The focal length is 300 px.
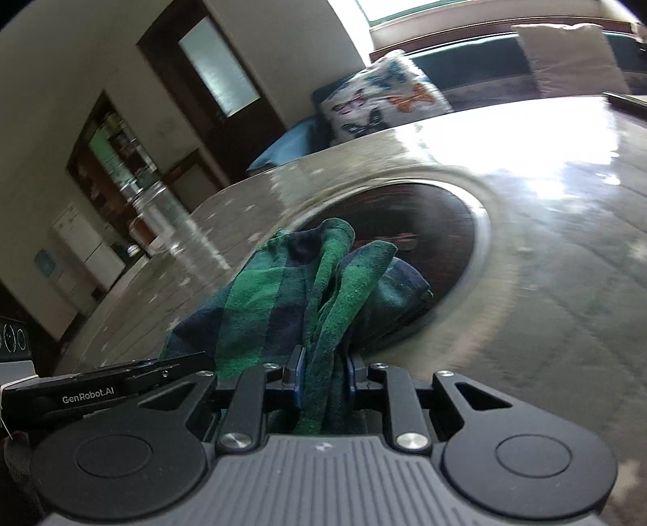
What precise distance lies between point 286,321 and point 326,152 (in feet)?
1.561

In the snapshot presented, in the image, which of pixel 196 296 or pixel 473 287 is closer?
pixel 473 287

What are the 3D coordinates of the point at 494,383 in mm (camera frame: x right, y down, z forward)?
(90, 54, 135)

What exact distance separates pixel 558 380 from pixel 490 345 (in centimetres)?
4.7

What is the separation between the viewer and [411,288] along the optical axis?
172mm

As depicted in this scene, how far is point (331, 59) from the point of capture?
1.602 m

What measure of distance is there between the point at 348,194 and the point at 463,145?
0.169 m

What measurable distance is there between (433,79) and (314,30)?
33.10 inches

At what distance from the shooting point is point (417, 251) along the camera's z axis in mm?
238

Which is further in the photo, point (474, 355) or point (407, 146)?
point (407, 146)

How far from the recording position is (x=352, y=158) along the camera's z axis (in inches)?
18.49

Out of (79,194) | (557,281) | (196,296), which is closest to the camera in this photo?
(557,281)

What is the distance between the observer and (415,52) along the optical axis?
1362mm

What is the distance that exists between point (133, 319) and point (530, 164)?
2.010 ft

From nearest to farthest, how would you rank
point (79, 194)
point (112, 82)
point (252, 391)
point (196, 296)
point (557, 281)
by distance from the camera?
point (252, 391) → point (557, 281) → point (196, 296) → point (112, 82) → point (79, 194)

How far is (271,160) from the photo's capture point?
142.9cm

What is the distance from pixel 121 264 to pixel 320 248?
5109 millimetres

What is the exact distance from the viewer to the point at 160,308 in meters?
0.417

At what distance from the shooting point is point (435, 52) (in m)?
1.245

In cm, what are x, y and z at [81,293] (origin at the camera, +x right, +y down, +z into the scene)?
(-391.6, 20.1, 375.3)

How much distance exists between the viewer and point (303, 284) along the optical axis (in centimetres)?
20.3

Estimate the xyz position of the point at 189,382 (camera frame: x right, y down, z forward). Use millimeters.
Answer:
(-42, 32, 85)
